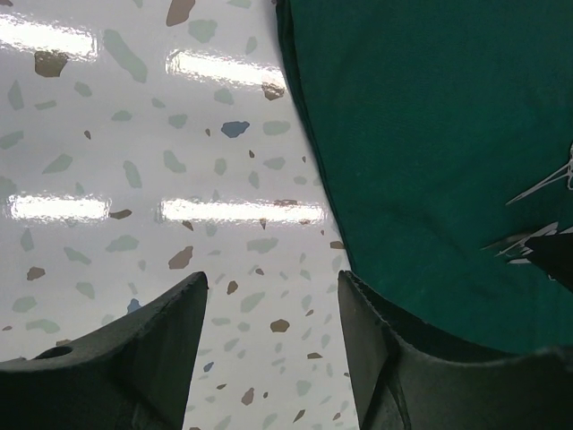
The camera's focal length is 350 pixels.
Looking at this photo, what's the depth of pixel (20, 214)? Answer: ~21.0 cm
Can you tell how far pixel (328, 86) is from the camera? Answer: ~25.2 cm
Please determine how far apart pixel (328, 86) and pixel (20, 214) are. Answer: ~21.7 cm
Checking: how far is pixel (260, 406) from pixel (36, 116)? Answer: ~30.4 cm
how about pixel (115, 192), is it farther than 10 cm from the camera
Yes or no? Answer: yes
